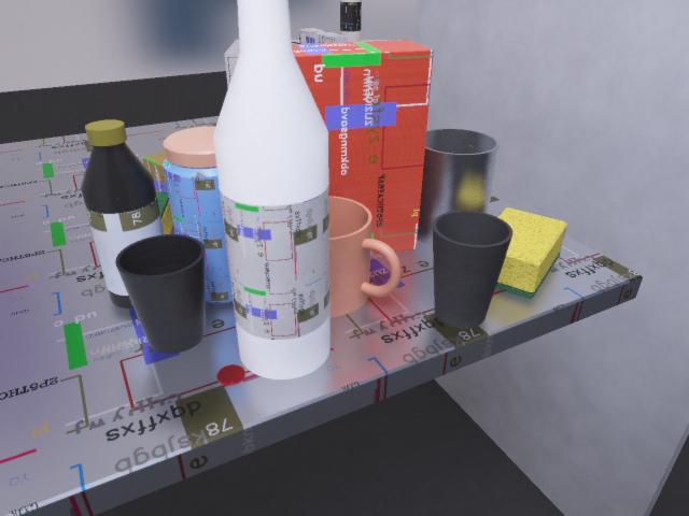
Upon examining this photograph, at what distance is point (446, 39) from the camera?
42.99 inches

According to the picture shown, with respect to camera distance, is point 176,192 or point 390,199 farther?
point 390,199

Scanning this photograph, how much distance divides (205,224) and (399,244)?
0.734 feet

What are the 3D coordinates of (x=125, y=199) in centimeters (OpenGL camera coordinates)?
(-18.2, 4.9, -44.5)

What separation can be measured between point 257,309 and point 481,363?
0.97 m

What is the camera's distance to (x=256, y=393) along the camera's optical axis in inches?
15.97

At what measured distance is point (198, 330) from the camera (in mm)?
449

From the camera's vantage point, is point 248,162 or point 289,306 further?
point 289,306

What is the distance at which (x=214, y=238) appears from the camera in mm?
463

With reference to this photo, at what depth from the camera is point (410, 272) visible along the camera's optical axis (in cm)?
55.6

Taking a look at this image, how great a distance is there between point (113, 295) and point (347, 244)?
225mm

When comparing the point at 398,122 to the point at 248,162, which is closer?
the point at 248,162

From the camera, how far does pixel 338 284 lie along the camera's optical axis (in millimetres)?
472

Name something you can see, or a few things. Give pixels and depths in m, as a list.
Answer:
- mug (455, 175): 0.556 m
- cup (467, 264): 0.434 m
- coin (230, 374): 0.421 m
- bottle (117, 201): 0.443 m

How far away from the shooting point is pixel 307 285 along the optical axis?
383mm

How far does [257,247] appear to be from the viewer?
359 mm

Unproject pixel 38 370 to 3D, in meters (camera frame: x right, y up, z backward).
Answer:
(-0.244, -0.090, -0.426)

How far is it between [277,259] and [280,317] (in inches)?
1.94
